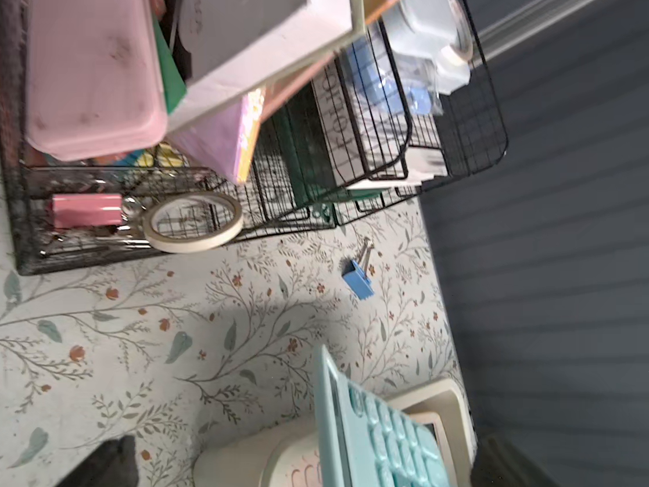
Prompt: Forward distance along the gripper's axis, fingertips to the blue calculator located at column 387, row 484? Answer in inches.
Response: 2.7 in

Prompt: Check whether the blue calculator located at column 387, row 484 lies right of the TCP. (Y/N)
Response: Y

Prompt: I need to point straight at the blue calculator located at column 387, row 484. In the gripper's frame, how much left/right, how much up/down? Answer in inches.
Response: right by 1.9 in, down by 4.7 in

